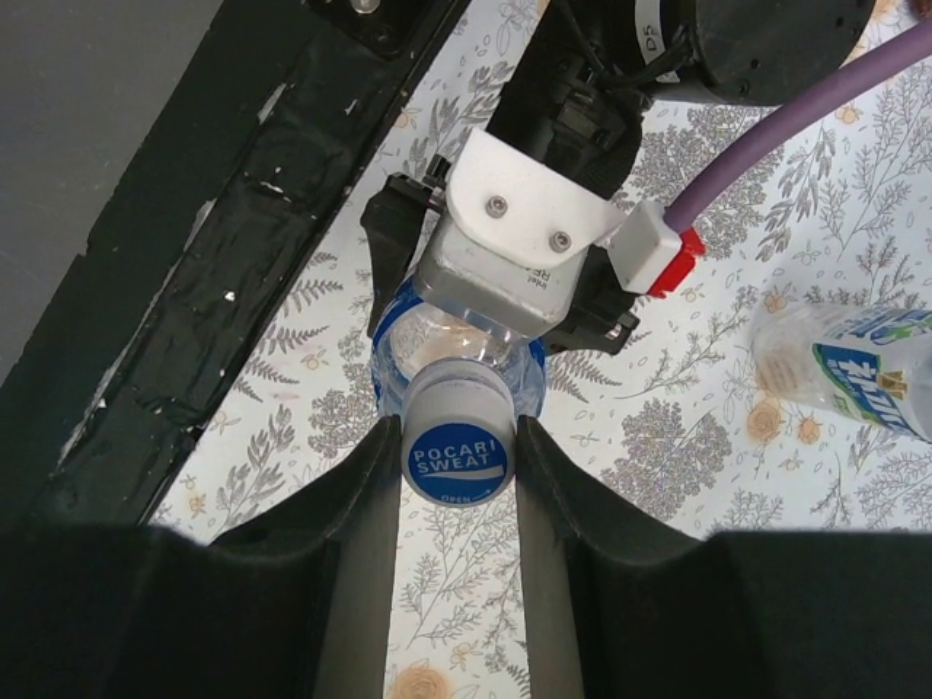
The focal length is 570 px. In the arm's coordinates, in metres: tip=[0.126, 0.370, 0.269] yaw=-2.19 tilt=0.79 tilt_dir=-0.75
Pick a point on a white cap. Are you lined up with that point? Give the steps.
White cap: at (457, 414)
Spot straight below the gripper: (461, 429)
Error right in the picture ≈ -0.002 m
Error up in the picture ≈ 0.007 m
Picture right, in the arm's axes = (cos(yaw), sin(yaw)) = (cos(-2.19), sin(-2.19)) = (-0.580, -0.814)
Picture up, in the arm's axes = (-sin(yaw), cos(yaw)) = (0.814, -0.580)
Move = error right * picture right + error up * picture up = -0.002 * (-0.580, -0.814) + 0.007 * (0.814, -0.580) = (0.007, -0.002) m
Goal = tip + move = (0.126, 0.370) + (0.007, -0.002) = (0.133, 0.368) m
Length of the move = sqrt(0.007^2 + (-0.002)^2) = 0.007 m
Lined up (within 0.02 m)? 0.007 < 0.02, so yes
